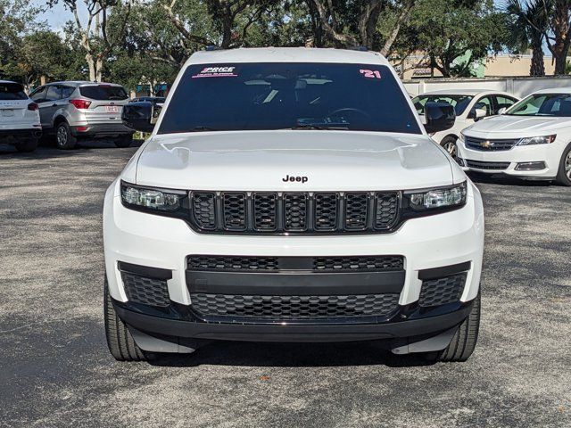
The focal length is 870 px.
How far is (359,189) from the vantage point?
4.12 m

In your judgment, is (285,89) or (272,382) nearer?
(272,382)

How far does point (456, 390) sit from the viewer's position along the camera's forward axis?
14.7 feet

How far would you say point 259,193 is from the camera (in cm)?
412

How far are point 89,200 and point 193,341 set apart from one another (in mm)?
8146

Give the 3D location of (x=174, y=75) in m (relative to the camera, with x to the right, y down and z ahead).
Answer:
(-9.20, -11.49, 72.44)

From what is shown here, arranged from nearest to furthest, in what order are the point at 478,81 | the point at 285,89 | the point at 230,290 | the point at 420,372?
the point at 230,290
the point at 420,372
the point at 285,89
the point at 478,81

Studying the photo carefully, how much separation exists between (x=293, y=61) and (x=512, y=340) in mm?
2352

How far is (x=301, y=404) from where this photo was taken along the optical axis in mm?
4301

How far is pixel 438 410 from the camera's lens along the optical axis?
422cm

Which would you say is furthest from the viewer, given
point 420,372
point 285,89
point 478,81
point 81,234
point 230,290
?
point 478,81

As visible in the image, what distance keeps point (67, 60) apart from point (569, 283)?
2566 inches

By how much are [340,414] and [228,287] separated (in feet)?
2.68

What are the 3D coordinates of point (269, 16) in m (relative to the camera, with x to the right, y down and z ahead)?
(-0.74, -9.38, 41.53)

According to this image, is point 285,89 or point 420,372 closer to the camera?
point 420,372

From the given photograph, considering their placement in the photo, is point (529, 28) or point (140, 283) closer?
point (140, 283)

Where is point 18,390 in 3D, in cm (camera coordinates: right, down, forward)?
(-137, 91, 448)

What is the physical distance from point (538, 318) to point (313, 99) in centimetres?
212

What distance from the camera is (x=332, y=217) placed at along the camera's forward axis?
4.13 m

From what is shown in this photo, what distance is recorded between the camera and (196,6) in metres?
59.0

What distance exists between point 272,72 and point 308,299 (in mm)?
2215

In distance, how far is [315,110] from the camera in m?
5.60

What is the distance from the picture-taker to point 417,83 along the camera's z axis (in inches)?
1399
